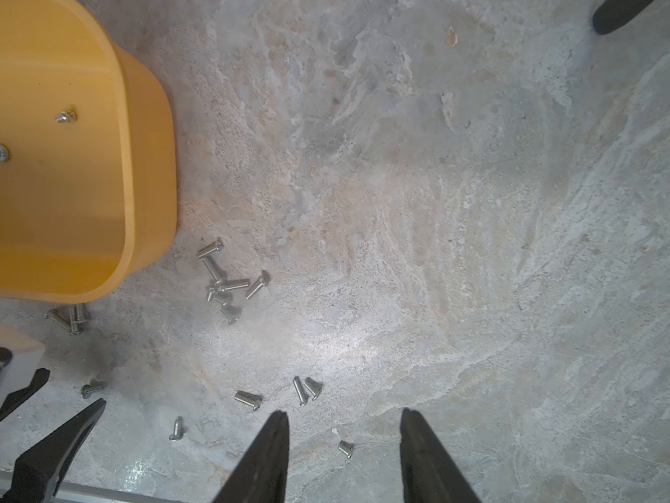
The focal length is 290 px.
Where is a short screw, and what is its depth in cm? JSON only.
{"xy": [262, 281], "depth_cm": 23.9}
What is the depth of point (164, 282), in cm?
25.4
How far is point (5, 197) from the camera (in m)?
0.246
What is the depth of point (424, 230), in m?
0.230
